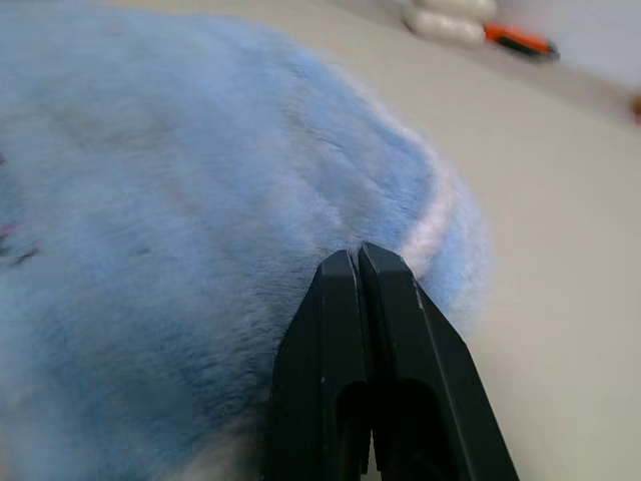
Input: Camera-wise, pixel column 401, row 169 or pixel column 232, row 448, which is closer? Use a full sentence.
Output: The nearer to the camera, of pixel column 401, row 169 and pixel column 232, row 448, is pixel column 232, row 448.
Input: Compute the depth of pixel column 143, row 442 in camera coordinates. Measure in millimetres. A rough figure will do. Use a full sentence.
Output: Pixel column 143, row 442 appears at a camera distance of 70 millimetres.
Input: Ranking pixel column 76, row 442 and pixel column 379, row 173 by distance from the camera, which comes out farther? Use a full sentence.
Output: Seen from the camera, of pixel column 76, row 442 and pixel column 379, row 173 the further one is pixel column 379, row 173.
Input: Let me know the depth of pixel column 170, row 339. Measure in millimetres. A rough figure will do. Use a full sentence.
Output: The z-distance from the camera to pixel column 170, row 339 is 80 millimetres.
